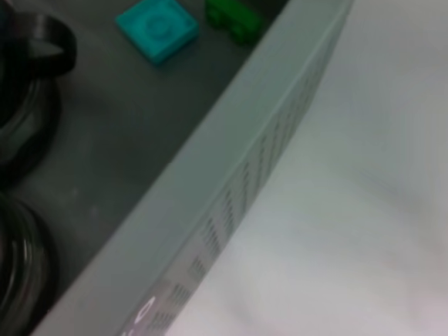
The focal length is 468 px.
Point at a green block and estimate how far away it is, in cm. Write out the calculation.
Location: (232, 16)
Opposite edges: (224, 29), (241, 4)
Span in the image = sqrt((241 - 224)**2 + (29 - 4)**2) = 30 px
Actual span ~ 1.7 cm
Depth = focal length * actual span / span in the image = 468 * 1.7 / 30 = 26.5 cm
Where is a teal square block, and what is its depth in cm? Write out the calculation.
Location: (158, 24)
Opposite edges: (133, 44), (183, 7)
Span in the image = sqrt((183 - 133)**2 + (44 - 7)**2) = 62 px
Actual span ~ 3.4 cm
Depth = focal length * actual span / span in the image = 468 * 3.4 / 62 = 25.7 cm
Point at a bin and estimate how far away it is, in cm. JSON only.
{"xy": [254, 96], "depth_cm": 8.5}
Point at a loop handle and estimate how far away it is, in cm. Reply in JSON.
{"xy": [51, 42], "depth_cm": 16.8}
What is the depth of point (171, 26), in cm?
25.7
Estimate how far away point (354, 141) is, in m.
0.25
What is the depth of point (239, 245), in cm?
23.0
